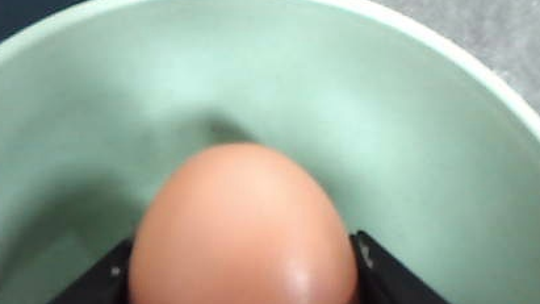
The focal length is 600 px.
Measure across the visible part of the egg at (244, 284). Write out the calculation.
Real size ≈ 4.0 cm
Edges: (129, 284), (356, 284)
Size in pixels = 356 - 129 = 227 px
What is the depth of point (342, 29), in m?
0.123
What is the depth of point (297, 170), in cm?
11.6
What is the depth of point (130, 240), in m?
0.127
